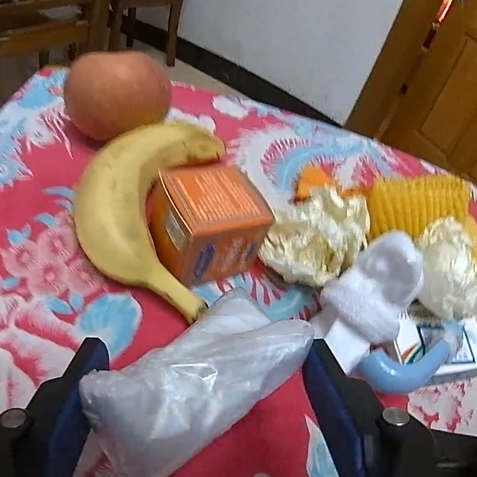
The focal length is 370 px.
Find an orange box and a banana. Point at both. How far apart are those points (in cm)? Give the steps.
Orange box: at (210, 222), depth ≈ 16.7 cm
Banana: at (114, 186), depth ≈ 18.3 cm
Gap in the image plane ≈ 5.3 cm
Depth gap = 18.3 − 16.7 = 1.6 cm
Total distance = √(gap in the image plane² + depth gap²) = √(5.3² + 1.6²) = 5.5 cm
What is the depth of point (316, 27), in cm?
127.3
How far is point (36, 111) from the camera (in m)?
0.269
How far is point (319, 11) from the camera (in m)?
1.220
